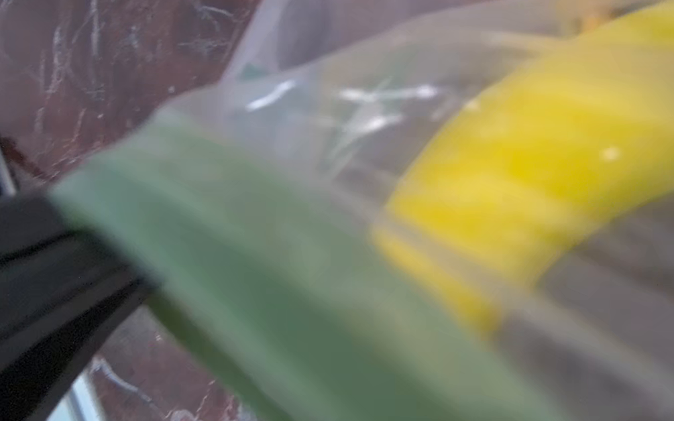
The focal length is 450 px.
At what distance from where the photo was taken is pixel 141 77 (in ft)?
0.865

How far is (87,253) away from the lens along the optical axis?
80 millimetres

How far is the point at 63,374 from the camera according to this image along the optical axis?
101mm

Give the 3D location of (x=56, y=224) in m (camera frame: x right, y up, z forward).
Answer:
(-0.043, -0.001, 0.080)

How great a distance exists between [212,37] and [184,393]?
156 mm

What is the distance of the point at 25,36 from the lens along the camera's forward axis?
1.158ft

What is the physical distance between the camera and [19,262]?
0.077 m

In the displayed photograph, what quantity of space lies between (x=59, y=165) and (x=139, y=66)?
0.089m

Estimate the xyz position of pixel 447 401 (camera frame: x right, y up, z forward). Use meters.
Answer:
(0.020, -0.030, 0.080)

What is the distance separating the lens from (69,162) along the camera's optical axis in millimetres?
302

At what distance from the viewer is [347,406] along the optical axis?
0.079 m

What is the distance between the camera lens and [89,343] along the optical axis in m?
0.100

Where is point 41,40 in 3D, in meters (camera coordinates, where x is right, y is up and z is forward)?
(-0.201, 0.113, 0.338)

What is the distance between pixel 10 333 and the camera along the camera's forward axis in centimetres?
7.4
